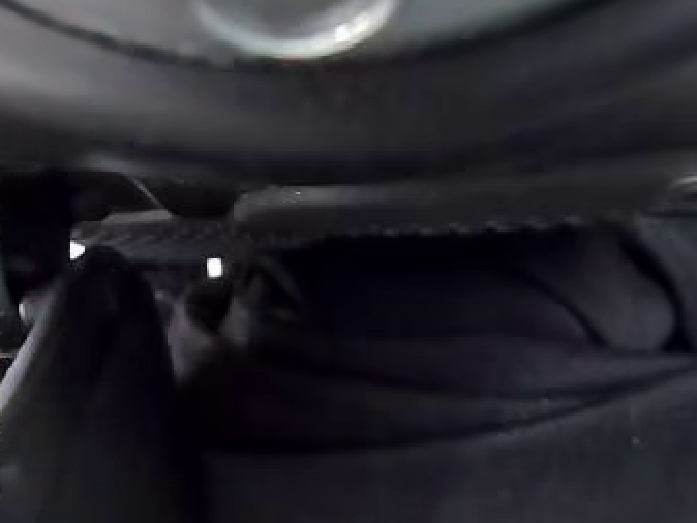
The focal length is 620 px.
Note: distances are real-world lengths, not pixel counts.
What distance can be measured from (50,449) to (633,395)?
0.078 m

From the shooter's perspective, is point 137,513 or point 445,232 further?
point 445,232

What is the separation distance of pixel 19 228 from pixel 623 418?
8.2 cm

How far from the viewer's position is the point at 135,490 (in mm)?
67

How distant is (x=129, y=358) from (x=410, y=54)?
0.043 m

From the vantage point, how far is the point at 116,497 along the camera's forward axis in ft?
0.209

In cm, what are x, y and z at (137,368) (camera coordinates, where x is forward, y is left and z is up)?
(7.0, 2.5, -1.2)

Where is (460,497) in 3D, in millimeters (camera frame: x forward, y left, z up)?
(87, -15, -33)

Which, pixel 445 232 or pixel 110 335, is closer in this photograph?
pixel 110 335

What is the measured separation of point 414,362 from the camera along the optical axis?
0.090 meters

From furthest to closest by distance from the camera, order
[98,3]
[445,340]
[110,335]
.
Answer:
[445,340] > [110,335] > [98,3]

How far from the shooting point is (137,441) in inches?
2.69

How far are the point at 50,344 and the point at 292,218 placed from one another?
0.027 meters

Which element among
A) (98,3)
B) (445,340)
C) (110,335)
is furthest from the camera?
(445,340)

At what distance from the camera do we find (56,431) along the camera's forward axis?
0.181ft

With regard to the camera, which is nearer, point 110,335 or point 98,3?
point 98,3

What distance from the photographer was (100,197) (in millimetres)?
67

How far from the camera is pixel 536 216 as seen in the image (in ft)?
0.223

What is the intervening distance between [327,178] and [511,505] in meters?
0.057

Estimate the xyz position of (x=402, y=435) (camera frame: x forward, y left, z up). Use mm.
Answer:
(88, -8, -25)

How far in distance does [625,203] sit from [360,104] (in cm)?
3.1

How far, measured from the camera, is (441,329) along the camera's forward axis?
9.0cm

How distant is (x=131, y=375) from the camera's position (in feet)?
0.225
